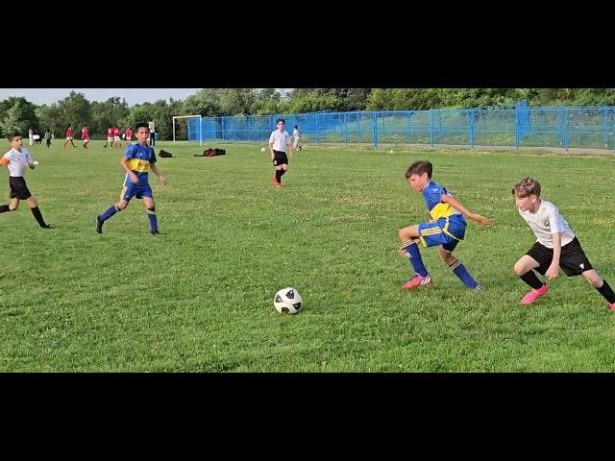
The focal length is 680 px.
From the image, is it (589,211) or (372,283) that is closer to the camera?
(372,283)

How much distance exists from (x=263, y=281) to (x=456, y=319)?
210cm

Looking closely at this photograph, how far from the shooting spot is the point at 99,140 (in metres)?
25.2

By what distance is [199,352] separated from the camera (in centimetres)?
485

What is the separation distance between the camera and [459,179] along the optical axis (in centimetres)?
1576

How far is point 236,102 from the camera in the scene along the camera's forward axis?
22188 millimetres

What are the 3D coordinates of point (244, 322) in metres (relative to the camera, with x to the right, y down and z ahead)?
(-0.51, 0.75, 5.56)

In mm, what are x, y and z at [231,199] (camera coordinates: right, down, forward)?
(-1490, -609, 13273)

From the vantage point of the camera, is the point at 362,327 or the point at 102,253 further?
the point at 102,253

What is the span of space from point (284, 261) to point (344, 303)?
1778 mm

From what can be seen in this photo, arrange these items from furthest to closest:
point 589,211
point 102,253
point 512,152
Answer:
point 512,152 > point 589,211 > point 102,253

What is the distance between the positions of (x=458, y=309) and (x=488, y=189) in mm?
8463

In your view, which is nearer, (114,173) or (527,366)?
(527,366)

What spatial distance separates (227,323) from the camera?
18.2 ft

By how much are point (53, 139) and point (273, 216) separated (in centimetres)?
1511

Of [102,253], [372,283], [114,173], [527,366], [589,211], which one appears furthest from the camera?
[114,173]

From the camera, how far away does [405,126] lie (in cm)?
2697

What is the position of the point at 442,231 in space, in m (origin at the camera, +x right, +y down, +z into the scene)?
(1.25, 0.01, 6.28)

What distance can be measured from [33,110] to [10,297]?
6.26 meters

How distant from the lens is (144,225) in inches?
406

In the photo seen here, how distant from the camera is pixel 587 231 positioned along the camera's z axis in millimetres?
9328

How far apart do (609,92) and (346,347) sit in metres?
22.4

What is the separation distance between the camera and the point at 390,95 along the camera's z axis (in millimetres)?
21453
